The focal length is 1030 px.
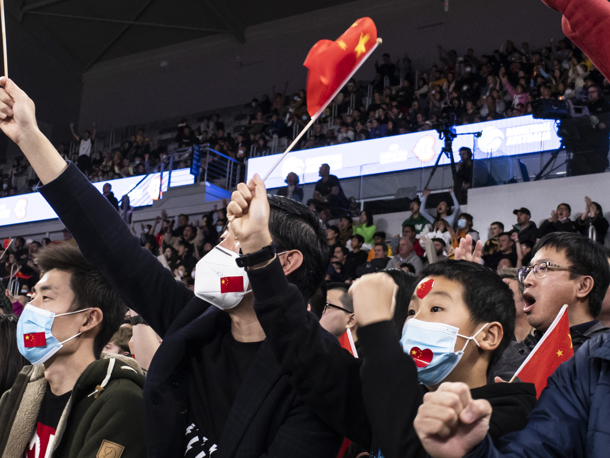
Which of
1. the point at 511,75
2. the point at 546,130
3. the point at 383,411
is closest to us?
the point at 383,411

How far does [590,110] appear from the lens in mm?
10970

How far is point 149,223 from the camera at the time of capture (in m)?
17.2

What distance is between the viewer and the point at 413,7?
20.2 meters

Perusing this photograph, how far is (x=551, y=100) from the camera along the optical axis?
12.5 meters

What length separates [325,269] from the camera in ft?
8.78

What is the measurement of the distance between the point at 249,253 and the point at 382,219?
11012mm

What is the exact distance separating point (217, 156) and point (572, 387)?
1576 centimetres

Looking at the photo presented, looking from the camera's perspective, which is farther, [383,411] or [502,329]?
[502,329]

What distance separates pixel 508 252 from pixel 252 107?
1206 centimetres

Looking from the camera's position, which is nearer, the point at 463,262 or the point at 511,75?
the point at 463,262

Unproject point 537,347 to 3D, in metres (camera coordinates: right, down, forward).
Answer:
(0.63, 0.32, 2.84)

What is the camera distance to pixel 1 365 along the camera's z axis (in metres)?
3.46

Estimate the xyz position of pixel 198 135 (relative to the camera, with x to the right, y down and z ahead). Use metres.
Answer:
(-2.24, -1.97, 21.46)

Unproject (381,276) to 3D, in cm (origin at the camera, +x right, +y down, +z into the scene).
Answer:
(15, 9, 199)

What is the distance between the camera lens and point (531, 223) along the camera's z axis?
1077 cm

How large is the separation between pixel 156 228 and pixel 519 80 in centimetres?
633

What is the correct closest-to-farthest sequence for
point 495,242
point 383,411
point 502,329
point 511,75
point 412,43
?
point 383,411, point 502,329, point 495,242, point 511,75, point 412,43

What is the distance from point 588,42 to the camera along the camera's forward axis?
2621 millimetres

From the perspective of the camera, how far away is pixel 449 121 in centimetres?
1426

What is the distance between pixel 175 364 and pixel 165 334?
0.74 feet

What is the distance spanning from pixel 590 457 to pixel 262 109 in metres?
19.0

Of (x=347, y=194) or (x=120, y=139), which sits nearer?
(x=347, y=194)
